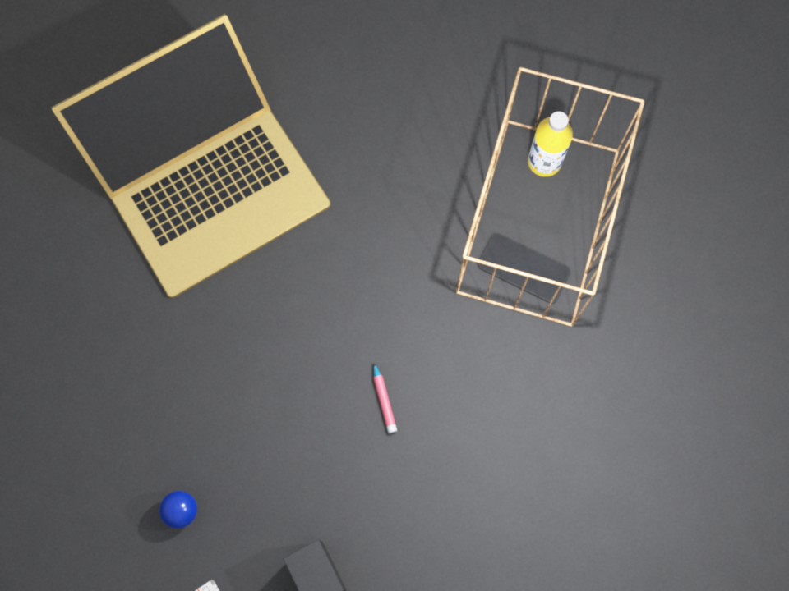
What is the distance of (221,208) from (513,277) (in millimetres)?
527

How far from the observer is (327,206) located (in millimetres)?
1756

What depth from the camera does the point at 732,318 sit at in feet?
5.601

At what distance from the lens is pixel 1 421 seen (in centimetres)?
166.2

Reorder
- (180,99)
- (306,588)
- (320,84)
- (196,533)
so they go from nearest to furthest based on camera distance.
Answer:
(306,588) → (196,533) → (180,99) → (320,84)

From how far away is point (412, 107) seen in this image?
1820 millimetres

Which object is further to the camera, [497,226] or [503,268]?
[497,226]

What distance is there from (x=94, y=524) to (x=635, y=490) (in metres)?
0.886

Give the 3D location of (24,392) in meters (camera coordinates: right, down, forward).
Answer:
(-0.626, 0.165, 1.675)

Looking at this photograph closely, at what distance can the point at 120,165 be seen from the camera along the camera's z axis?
173.1cm

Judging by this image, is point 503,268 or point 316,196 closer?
point 503,268

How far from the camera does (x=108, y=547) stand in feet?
5.262

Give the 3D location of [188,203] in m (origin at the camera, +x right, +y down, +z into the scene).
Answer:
(-0.365, -0.164, 1.756)

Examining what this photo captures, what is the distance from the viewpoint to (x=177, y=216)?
5.737 ft

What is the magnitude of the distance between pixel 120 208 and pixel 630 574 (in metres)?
1.067

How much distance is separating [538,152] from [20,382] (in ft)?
3.170

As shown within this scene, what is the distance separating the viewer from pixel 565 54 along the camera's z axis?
1850mm
